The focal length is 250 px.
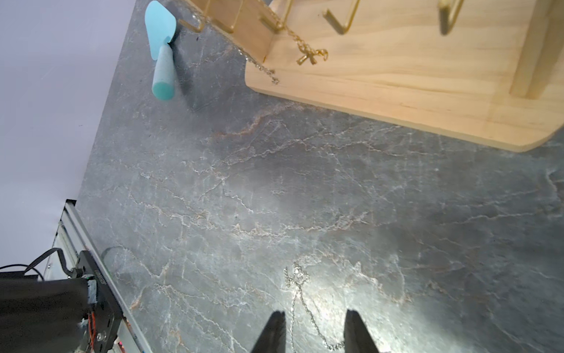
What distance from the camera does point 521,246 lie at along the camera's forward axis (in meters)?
0.109

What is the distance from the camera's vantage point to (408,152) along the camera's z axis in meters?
0.153

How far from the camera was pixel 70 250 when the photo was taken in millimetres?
544

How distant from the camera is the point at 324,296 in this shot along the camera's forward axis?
173 millimetres

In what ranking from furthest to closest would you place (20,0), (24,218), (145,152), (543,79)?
(24,218)
(20,0)
(145,152)
(543,79)

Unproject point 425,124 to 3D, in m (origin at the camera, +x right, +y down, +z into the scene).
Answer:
(0.086, -0.029, 0.140)

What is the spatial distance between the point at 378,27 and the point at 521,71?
0.101m

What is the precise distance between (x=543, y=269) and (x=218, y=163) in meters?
0.273

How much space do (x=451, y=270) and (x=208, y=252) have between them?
22.5cm

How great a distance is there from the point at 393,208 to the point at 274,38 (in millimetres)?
187

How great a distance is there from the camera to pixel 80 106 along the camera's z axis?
1.960ft

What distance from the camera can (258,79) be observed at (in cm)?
24.8

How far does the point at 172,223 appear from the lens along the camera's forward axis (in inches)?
12.79

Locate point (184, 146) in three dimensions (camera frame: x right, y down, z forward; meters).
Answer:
(-0.124, -0.035, 0.340)

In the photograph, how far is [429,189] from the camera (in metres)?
0.141

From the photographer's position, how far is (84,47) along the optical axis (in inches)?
22.88

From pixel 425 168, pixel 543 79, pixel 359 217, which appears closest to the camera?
pixel 543 79

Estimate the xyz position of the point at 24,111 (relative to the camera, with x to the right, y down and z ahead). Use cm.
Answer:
(-49.5, -11.6, 55.0)

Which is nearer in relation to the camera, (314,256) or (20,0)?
(314,256)

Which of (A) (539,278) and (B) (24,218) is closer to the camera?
(A) (539,278)

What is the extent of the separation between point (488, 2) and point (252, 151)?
0.203 metres

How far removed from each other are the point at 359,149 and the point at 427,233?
0.232 ft

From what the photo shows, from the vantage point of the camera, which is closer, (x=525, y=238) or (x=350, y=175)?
(x=525, y=238)
